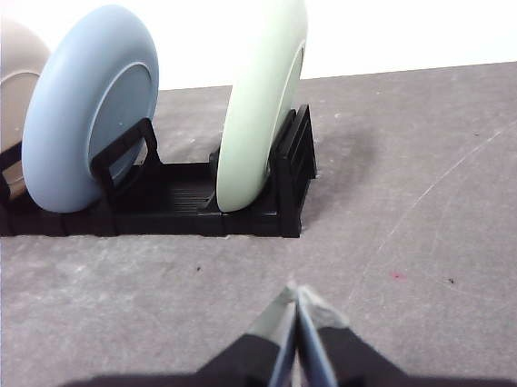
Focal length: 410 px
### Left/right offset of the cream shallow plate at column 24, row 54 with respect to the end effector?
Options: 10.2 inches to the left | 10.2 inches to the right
10.2 inches to the left

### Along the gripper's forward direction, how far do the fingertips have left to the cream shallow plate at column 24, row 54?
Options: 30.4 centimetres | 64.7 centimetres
30.4 centimetres

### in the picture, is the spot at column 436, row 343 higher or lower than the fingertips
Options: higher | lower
lower

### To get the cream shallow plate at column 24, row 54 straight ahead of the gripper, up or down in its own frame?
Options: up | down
up

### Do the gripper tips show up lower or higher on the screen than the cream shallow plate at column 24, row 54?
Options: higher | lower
lower

